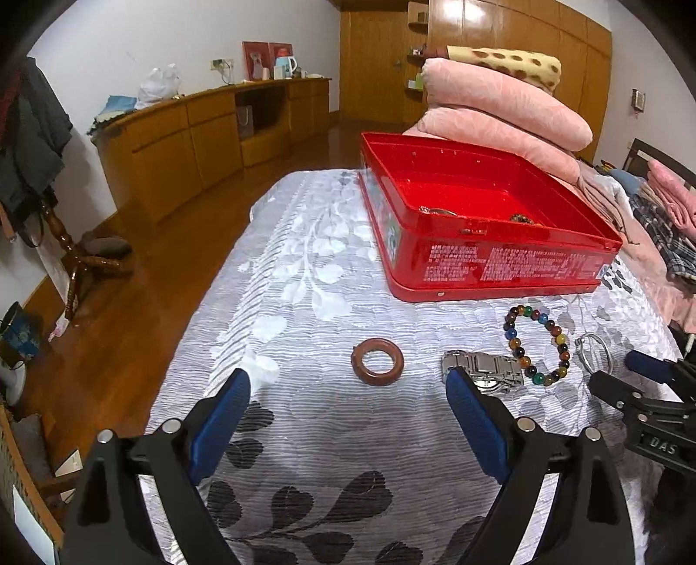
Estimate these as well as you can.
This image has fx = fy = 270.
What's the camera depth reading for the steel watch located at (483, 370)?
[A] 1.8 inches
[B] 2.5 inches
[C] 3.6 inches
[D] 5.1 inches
D
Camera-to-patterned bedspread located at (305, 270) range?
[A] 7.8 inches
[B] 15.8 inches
A
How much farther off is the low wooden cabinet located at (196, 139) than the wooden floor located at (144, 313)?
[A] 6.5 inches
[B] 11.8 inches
B
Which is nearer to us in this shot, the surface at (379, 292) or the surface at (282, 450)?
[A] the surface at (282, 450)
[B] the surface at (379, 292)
A
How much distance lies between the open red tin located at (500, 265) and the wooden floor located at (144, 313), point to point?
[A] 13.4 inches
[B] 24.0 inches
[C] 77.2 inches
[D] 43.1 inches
D
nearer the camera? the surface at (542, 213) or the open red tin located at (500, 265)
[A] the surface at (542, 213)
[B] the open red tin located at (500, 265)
B
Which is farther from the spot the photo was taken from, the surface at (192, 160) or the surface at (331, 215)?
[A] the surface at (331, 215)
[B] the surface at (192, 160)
B
